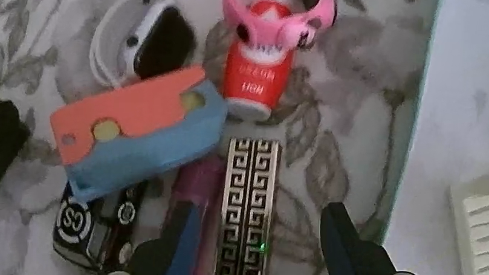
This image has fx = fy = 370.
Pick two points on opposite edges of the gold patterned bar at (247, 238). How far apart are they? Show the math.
Real span ~ 1.9 cm
Edge pixels: (219, 234), (268, 241)
Span in pixels = sqrt((268 - 219)**2 + (241 - 234)**2) = 49 px
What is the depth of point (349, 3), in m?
0.181
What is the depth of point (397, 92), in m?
0.162
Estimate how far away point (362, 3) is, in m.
0.180
